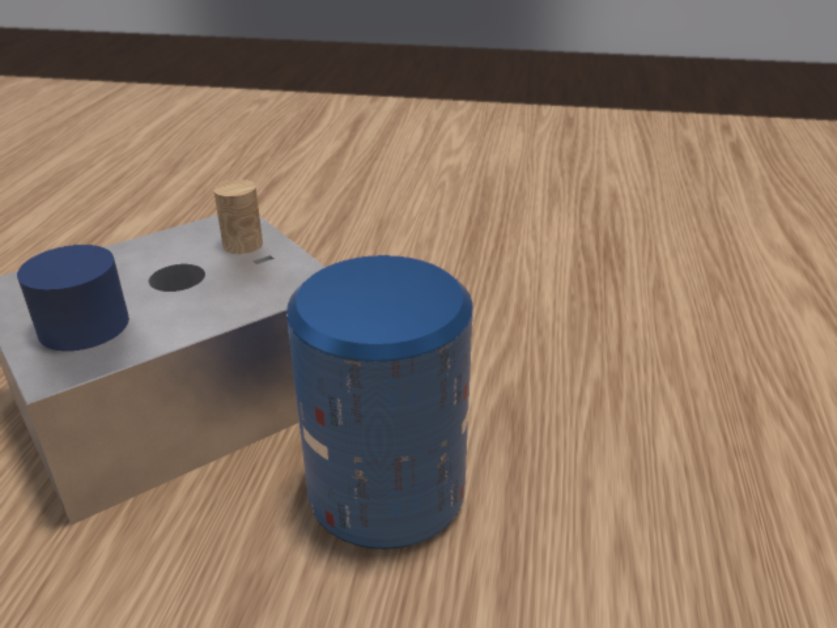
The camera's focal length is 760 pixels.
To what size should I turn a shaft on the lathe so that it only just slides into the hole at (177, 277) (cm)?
2.8 cm
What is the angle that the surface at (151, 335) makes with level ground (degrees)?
0°
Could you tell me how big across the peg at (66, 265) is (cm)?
4.0 cm
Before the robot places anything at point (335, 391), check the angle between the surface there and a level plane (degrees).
90°
